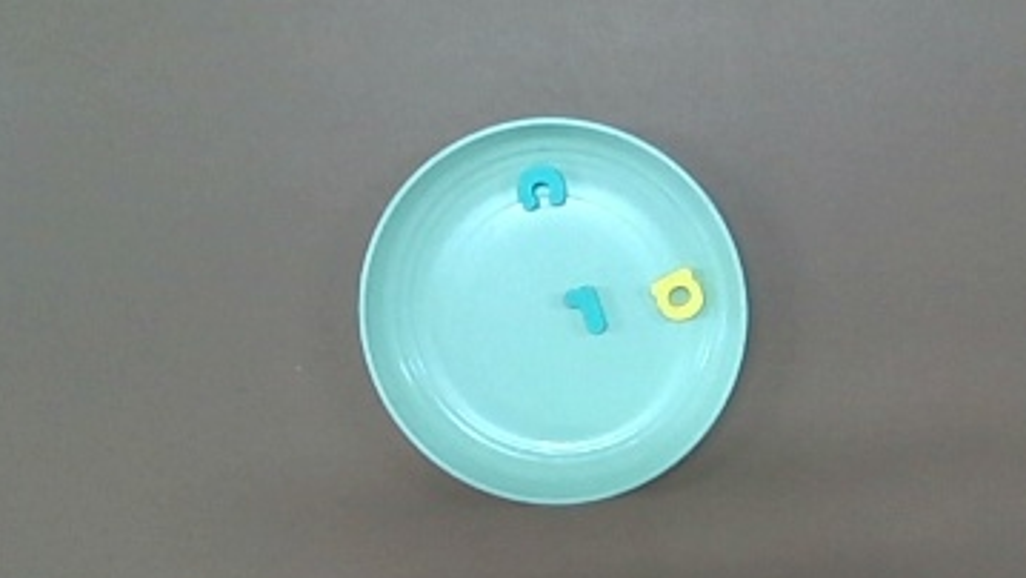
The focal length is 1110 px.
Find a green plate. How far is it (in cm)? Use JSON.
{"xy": [553, 287], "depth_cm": 58.3}
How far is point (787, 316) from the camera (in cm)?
59.3
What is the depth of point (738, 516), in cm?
61.3
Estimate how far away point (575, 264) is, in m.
0.581
